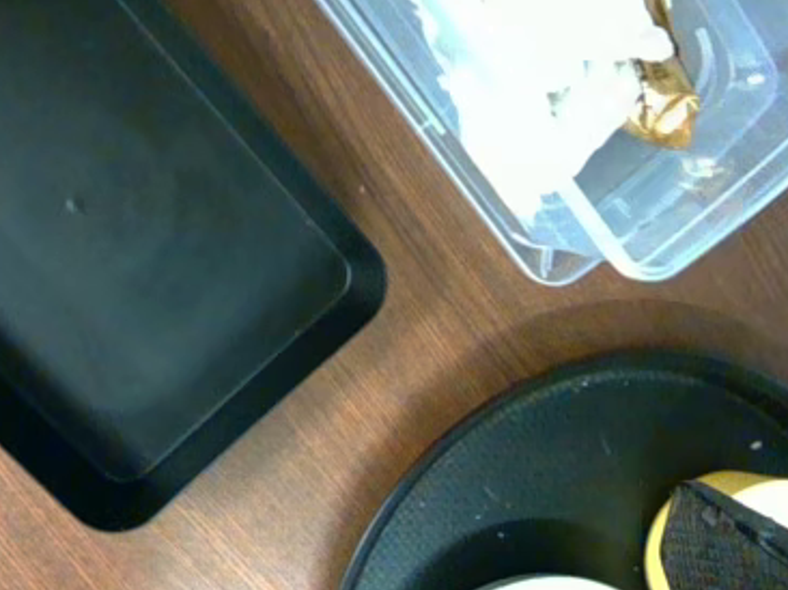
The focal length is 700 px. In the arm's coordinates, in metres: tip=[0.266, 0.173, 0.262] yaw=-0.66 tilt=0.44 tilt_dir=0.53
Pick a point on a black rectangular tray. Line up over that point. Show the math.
Black rectangular tray: at (72, 212)
Where the gripper would land: (238, 314)
Offset right in the picture ≈ -0.083 m
Offset up in the picture ≈ 0.051 m
Picture right, in the arm's axes = (cos(yaw), sin(yaw)) = (cos(-0.66), sin(-0.66)) = (0.790, -0.613)
Picture up, in the arm's axes = (-sin(yaw), cos(yaw)) = (0.613, 0.790)
Move = offset right × picture right + offset up × picture up = -0.083 × (0.790, -0.613) + 0.051 × (0.613, 0.790) = (-0.034, 0.091) m
Target = tip + move = (0.266, 0.173) + (-0.034, 0.091) = (0.232, 0.264) m
Length of the move = √((-0.034)² + 0.091²) = 0.097 m
Lined up to begin with (within 0.02 m)? 0.097 ≥ 0.02, so no
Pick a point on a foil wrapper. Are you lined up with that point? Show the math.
Foil wrapper: at (664, 100)
Where the gripper would land: (238, 314)
Offset right in the picture ≈ 0.219 m
Offset up in the picture ≈ 0.114 m
Picture right, in the arm's axes = (cos(yaw), sin(yaw)) = (cos(-0.66), sin(-0.66)) = (0.790, -0.613)
Picture up, in the arm's axes = (-sin(yaw), cos(yaw)) = (0.613, 0.790)
Move = offset right × picture right + offset up × picture up = 0.219 × (0.790, -0.613) + 0.114 × (0.613, 0.790) = (0.243, -0.044) m
Target = tip + move = (0.266, 0.173) + (0.243, -0.044) = (0.509, 0.129) m
Length of the move = √(0.243² + (-0.044)²) = 0.247 m
Lined up (within 0.02 m)? 0.247 ≥ 0.02, so no
